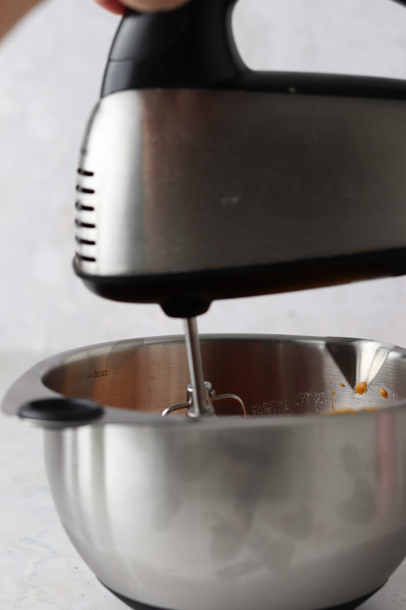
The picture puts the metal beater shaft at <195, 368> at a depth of 60.3 centimeters.
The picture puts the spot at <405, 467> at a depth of 52.9 centimeters.
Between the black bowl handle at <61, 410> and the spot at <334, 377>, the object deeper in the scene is the spot at <334, 377>.
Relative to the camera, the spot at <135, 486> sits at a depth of 51.7 centimeters.
